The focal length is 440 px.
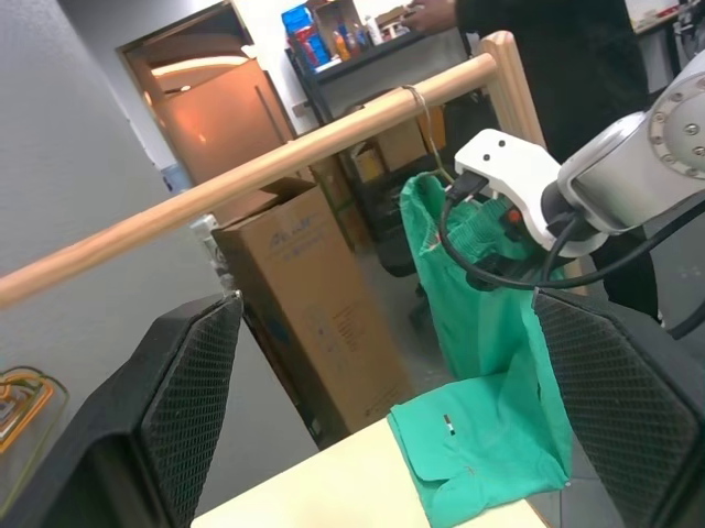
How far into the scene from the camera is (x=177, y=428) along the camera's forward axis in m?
0.068

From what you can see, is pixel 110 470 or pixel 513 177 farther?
pixel 513 177

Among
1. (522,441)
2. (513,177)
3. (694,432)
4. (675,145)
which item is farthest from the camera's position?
(522,441)

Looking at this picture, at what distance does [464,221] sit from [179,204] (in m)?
0.240

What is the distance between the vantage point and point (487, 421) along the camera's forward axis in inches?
15.77

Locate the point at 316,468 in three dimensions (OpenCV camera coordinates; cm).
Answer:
(-3.7, 20.9, 44.1)

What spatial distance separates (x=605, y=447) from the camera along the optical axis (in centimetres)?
7.7

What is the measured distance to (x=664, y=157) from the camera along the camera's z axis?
222 millimetres

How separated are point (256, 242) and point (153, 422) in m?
1.063

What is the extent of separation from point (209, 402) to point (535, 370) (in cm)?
35.5

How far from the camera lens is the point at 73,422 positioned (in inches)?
2.34

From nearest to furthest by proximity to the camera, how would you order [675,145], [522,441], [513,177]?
[675,145] < [513,177] < [522,441]

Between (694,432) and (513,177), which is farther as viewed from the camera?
(513,177)

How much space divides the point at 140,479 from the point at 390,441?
1.319ft

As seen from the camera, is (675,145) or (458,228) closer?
(675,145)

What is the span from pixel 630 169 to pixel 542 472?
242 mm

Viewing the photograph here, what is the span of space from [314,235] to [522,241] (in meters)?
0.892

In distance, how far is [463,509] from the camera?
32.6cm

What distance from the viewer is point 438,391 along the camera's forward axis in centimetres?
45.3

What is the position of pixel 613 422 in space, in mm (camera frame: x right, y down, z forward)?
(45, 27, 74)

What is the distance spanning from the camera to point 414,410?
445mm

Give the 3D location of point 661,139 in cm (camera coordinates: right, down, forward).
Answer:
(15.9, -6.6, 21.9)

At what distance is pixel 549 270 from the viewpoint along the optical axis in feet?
0.942
